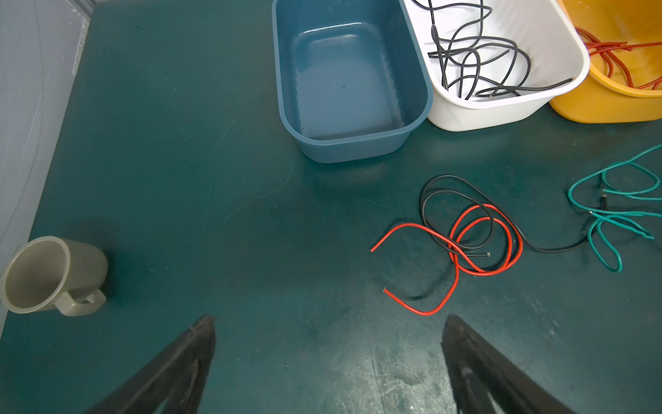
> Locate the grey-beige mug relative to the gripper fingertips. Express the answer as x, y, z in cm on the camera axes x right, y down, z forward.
-30.0, 2.8, 16.1
